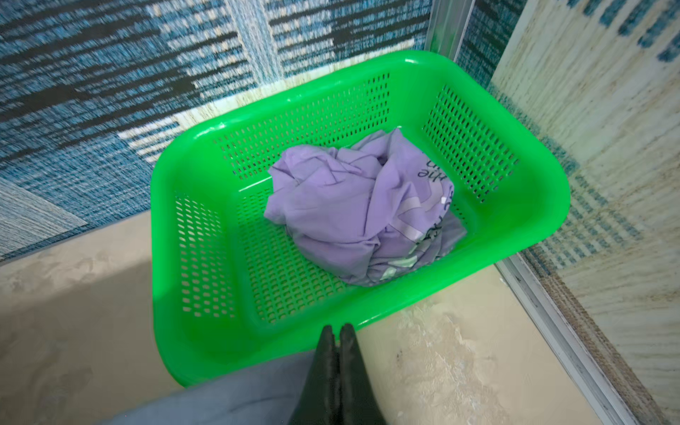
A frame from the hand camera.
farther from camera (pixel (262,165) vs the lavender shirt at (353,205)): pixel (262,165)
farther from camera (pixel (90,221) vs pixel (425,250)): pixel (90,221)
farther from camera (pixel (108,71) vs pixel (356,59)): pixel (356,59)
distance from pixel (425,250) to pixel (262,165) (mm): 239
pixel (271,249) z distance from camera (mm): 304
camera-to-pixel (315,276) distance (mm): 283
